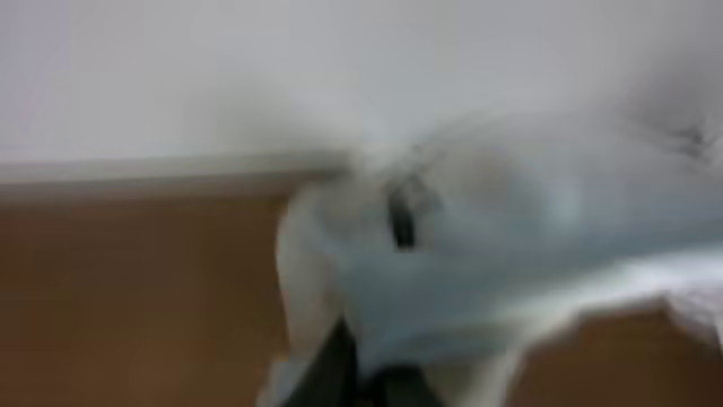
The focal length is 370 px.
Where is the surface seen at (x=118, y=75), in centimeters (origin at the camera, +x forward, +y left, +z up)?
(45.2, 30.6, 16.1)

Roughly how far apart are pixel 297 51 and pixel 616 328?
58.2cm

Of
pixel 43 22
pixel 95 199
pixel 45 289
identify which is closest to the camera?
pixel 43 22

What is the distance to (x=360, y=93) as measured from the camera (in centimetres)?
52.0

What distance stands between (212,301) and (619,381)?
1.842ft

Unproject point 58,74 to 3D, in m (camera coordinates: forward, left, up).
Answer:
(0.442, 0.372, 0.159)

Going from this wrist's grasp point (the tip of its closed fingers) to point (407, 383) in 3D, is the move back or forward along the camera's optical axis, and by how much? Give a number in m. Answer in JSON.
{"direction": "back", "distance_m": 0.036}

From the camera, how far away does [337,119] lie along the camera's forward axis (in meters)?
0.56

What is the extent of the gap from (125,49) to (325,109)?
0.831ft

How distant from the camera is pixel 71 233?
55.2cm

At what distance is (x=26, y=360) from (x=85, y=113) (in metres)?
0.32

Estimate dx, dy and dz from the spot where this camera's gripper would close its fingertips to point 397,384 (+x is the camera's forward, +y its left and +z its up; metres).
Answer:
(-0.036, -0.006, 0.004)

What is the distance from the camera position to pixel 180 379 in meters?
0.45

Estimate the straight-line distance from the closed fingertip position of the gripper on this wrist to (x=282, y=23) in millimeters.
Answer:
415

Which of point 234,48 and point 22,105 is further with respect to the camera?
point 22,105

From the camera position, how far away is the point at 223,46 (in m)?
0.44

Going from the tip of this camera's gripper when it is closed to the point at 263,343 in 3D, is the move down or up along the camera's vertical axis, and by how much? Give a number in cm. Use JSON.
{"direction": "down", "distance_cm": 15.0}

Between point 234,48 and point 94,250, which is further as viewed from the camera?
point 94,250

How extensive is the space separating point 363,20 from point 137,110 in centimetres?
33.0

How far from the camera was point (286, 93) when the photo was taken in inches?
19.91

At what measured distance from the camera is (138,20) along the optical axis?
399 millimetres

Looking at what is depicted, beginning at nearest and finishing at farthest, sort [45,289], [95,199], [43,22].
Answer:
1. [43,22]
2. [45,289]
3. [95,199]

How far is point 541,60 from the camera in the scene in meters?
0.51

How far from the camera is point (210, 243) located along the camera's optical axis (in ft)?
1.83

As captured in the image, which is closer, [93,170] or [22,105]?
[22,105]

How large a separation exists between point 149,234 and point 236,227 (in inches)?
5.12

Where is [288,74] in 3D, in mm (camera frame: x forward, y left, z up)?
(480, 98, 171)
